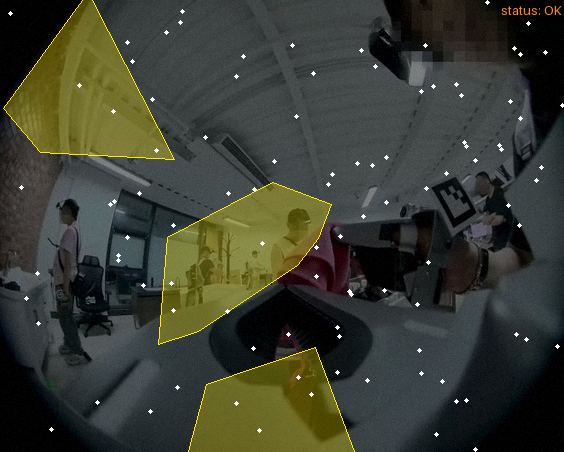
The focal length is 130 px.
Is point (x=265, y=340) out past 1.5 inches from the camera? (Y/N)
Y
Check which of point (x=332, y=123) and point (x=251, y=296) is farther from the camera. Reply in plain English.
It's point (x=332, y=123).
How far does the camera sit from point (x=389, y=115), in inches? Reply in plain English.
It's 60.2 inches away.
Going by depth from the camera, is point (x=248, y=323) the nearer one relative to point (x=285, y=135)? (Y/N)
Y
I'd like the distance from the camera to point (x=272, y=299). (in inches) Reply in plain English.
Close to 3.4 inches.
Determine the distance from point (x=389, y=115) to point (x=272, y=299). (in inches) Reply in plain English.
Approximately 115.1 inches.
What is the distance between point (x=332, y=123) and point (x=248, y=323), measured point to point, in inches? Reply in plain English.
roughly 97.0 inches
